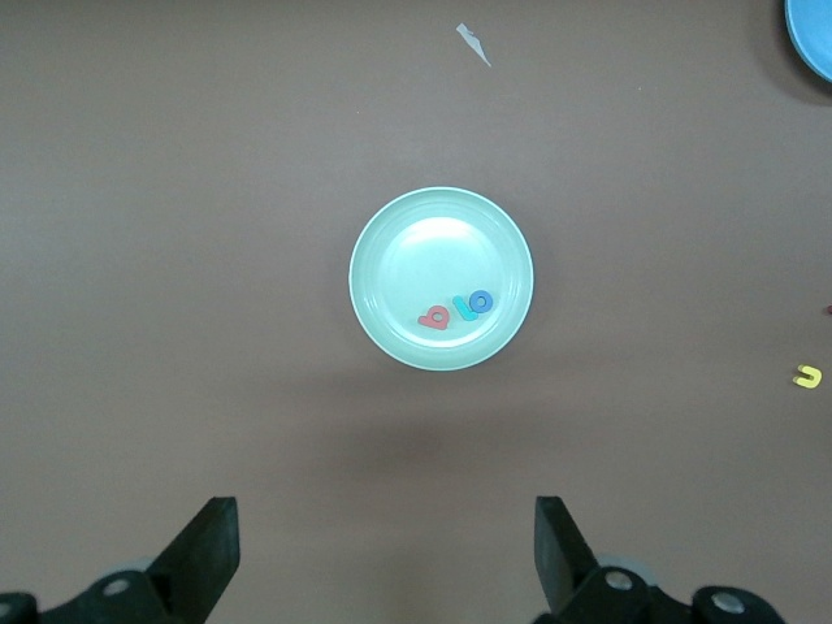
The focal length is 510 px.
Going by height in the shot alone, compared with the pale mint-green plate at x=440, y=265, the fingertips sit lower.
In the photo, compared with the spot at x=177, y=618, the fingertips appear higher.
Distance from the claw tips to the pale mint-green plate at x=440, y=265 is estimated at 16.2in.
